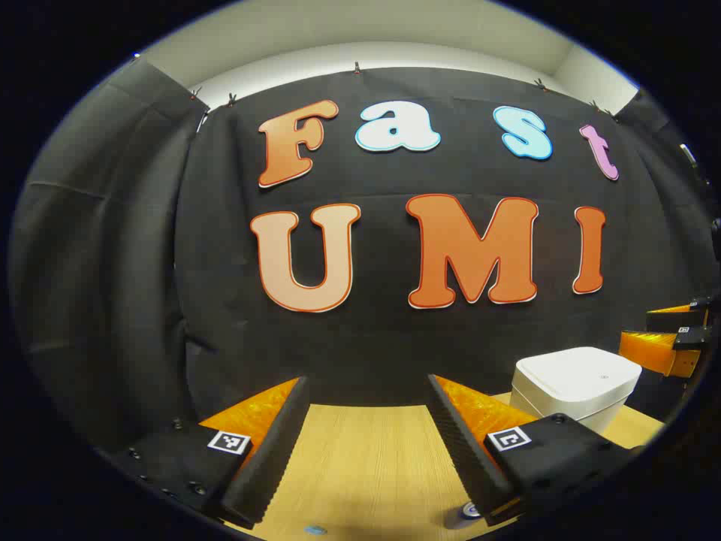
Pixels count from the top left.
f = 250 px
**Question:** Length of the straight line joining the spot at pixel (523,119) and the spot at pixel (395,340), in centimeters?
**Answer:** About 89.1 cm, straight-line.

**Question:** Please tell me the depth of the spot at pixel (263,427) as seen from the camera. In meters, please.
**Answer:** Roughly 0.081 m from the viewpoint.

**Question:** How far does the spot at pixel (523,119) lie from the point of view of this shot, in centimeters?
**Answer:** Close to 48.7 cm.

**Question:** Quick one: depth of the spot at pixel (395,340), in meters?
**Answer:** About 0.628 m.

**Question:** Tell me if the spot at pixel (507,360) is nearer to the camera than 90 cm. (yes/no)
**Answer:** Yes

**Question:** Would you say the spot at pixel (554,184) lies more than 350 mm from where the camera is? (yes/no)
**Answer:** Yes

